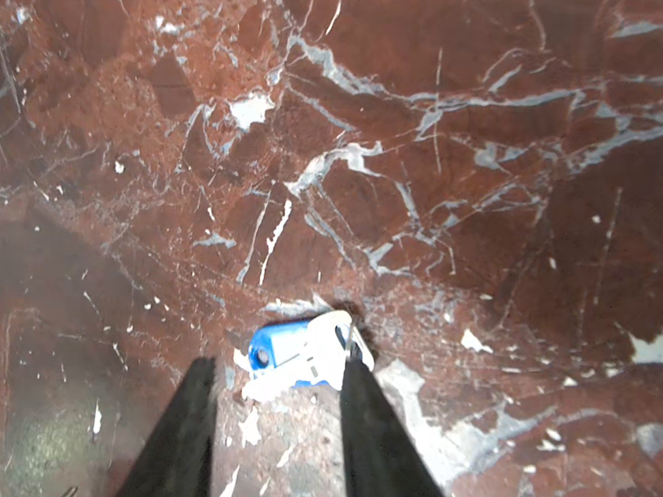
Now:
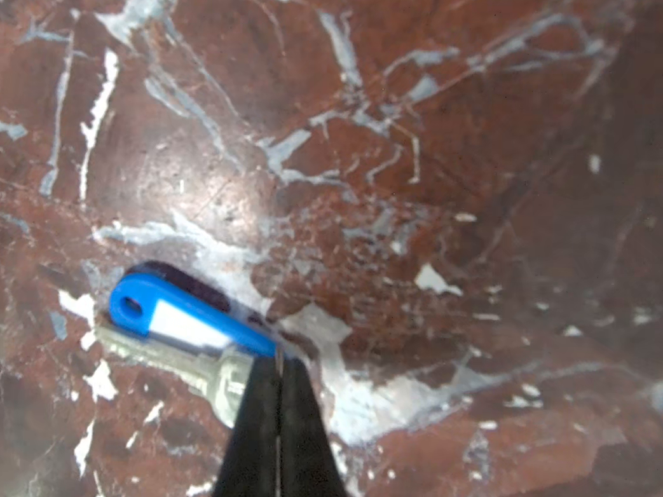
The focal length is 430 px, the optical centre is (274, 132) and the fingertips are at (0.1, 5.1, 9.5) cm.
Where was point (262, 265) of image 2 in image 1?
[365, 330]
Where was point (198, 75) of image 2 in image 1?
[333, 213]
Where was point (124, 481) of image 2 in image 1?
out of view
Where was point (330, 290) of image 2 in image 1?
[408, 349]
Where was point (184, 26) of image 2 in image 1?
[327, 188]
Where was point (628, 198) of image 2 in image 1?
[578, 285]
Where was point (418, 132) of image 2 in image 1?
[451, 244]
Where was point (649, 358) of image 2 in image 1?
[627, 405]
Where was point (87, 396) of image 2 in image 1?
[238, 442]
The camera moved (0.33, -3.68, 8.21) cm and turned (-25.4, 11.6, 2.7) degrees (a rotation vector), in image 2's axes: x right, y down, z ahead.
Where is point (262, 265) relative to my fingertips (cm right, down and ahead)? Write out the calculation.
In image 1: (365, 330)
Lens distortion: small
Without the rotation = (365, 330) rotated by (25.4, -11.6, -2.7) degrees = (275, 123)
Parallax in y = 123 − 265 = -142 px
Pixels from centre = 123 − 132 = -9 px
Depth = (focal length × move down − pixels from centre × move ahead) ÷ parallax = (430 × (-3.68) − (-9) × 8.21) ÷ (-142) = (-1582.4 − (-73.89)) ÷ (-142) = -1508.51 ÷ (-142) = 10.6 cm
Right of the camera ≈ -0.3 cm
Down from the camera ≈ 3.1 cm
From the fingertips = (right, down, depth) − fingertips = (-0.3, 3.1, 10.6) − (0.1, 5.1, 9.5) = (-0.4, -2.0, 1.1) cm
If I closed now, would that point be between the fingertips? no
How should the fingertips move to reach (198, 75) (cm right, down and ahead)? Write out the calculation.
In image 1: (333, 213)
Lens distortion: small, but non-square pixels can throw off triangulation
Depth ≈ 8.8 cm
Right of the camera = (x − centre x) × depth ÷ focal length = (198 − 274) × 8.8 ÷ 430 = -1.6 cm
Down from the camera = (y − centre y) × depth ÷ focal length = (75 − 132) × 8.8 ÷ 430 = -1.2 cm
From the fingertips = (right, down, depth) − fingertips = (-1.6, -1.2, 8.8) − (0.1, 5.1, 9.5) = (-1.7, -6.3, -0.7) cm
If I closed now, would that point be between the fingertips? no
